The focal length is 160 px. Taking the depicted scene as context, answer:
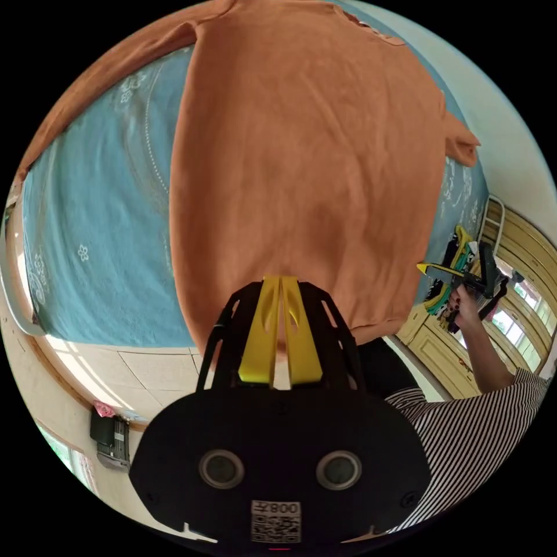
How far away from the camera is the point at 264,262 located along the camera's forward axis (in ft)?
0.813

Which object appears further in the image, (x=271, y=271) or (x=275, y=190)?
(x=271, y=271)

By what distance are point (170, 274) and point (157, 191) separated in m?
0.122

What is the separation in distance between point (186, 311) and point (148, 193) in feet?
0.592

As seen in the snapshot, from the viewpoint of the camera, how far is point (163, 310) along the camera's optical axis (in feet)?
0.774

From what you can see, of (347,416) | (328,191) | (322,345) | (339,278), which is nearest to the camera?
(347,416)

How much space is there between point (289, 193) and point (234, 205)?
0.079 metres

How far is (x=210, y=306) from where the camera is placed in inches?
9.78

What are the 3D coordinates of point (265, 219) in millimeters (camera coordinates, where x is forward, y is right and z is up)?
(219, -21, 89)

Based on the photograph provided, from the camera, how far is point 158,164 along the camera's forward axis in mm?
136

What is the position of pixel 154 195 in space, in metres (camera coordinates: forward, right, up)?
(0.154, -0.162, 0.113)

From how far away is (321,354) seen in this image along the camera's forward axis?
0.232 ft

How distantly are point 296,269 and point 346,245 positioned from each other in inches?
4.03

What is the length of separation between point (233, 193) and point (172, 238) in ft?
0.320

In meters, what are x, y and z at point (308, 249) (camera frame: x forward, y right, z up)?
(0.259, 0.046, 0.054)

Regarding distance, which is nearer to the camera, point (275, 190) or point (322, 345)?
point (322, 345)

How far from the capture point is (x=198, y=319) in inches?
9.72

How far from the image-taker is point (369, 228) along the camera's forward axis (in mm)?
271

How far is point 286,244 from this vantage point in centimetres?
24.5

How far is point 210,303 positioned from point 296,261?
15.4 cm

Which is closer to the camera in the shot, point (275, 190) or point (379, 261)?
point (275, 190)

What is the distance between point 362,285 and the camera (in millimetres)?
331

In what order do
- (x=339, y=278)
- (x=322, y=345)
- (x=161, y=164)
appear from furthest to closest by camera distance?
(x=339, y=278) → (x=161, y=164) → (x=322, y=345)
